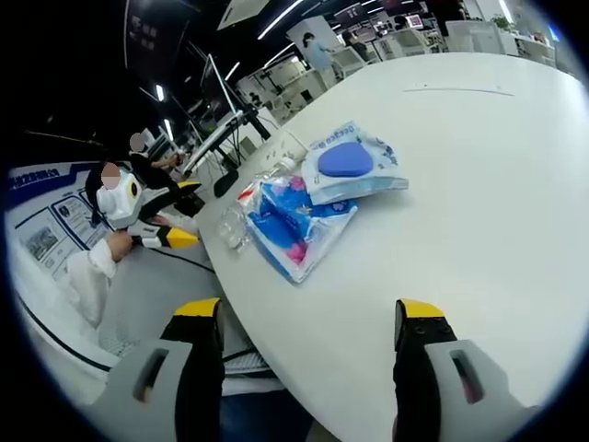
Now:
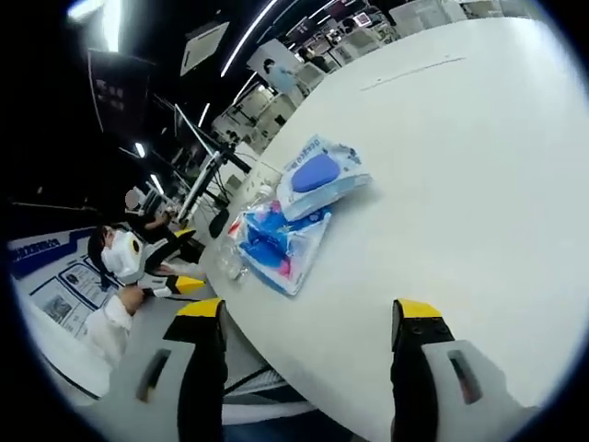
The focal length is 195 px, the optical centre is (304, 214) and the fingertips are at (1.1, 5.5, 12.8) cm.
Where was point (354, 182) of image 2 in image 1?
[391, 184]
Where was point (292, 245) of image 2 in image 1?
[312, 231]
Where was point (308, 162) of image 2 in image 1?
[339, 146]
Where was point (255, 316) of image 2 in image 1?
[250, 293]
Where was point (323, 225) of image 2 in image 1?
[348, 217]
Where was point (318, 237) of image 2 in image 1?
[340, 228]
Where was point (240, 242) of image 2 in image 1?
[250, 211]
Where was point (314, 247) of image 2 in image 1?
[333, 237]
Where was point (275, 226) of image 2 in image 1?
[294, 205]
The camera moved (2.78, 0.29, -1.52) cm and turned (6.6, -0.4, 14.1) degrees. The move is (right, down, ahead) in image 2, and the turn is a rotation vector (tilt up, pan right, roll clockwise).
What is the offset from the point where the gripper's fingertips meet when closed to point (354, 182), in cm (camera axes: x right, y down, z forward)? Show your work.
Match in image 1: (391, 184)
Lens distortion: too large to triangulate
Depth: about 19.9 cm
Right of the camera: about 5.3 cm
Down from the camera: about -3.3 cm
From the fingertips = (right, down, depth) - fingertips = (5.3, -3.3, 19.9) - (1.1, 5.5, 12.8) = (4.2, -8.8, 7.1) cm
Is that point where the fingertips would close? no
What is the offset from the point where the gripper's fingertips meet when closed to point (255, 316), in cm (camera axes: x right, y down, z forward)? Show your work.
Match in image 1: (250, 293)
Lens distortion: too large to triangulate
Depth: about 22.7 cm
Right of the camera: about -6.6 cm
Down from the camera: about 13.5 cm
From the fingertips = (right, down, depth) - fingertips = (-6.6, 13.5, 22.7) - (1.1, 5.5, 12.8) = (-7.7, 8.0, 9.9) cm
Is that point where the fingertips would close? no
